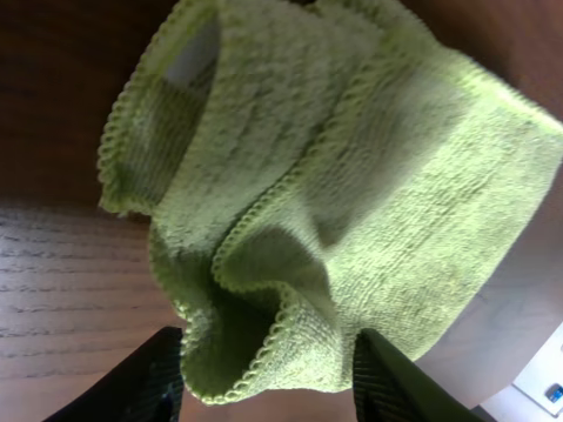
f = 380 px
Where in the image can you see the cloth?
<357, 200>

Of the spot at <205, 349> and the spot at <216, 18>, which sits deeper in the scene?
the spot at <205, 349>

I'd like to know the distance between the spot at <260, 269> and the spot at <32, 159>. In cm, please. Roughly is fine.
6 centimetres

